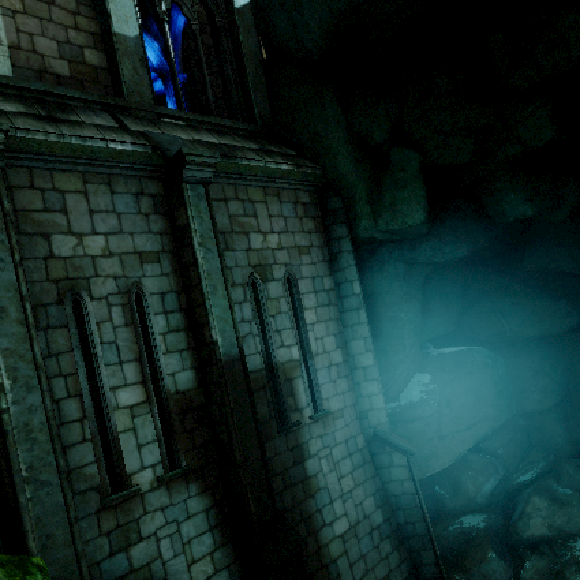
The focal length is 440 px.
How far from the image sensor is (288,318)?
29.4 ft

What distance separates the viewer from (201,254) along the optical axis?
7160 mm

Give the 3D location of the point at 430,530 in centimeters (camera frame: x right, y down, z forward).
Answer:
(314, 542, 954)

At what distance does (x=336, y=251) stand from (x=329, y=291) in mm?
941

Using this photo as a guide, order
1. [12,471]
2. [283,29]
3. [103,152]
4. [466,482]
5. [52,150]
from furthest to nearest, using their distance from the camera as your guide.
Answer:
[466,482] → [283,29] → [103,152] → [52,150] → [12,471]

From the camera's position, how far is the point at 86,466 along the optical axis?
570 cm

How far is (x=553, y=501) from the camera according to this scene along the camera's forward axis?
14087 mm

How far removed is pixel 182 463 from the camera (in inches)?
262

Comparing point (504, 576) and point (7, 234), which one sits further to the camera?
point (504, 576)

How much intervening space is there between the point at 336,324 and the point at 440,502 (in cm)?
976

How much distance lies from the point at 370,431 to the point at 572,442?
938cm

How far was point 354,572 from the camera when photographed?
27.4 feet

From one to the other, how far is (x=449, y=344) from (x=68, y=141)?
1510cm

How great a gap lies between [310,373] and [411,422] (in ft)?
18.4

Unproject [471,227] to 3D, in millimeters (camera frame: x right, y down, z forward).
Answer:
(4519, -1498, 11608)

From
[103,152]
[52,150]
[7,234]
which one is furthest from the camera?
[103,152]

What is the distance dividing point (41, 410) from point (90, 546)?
7.01 ft

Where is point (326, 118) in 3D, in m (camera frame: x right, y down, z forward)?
(0.76, -3.67, 10.05)

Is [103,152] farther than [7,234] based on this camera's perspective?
Yes

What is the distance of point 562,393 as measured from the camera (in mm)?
14850

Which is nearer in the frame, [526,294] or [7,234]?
[7,234]

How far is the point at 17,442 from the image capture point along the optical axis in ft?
15.6

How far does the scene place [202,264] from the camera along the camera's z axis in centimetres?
711
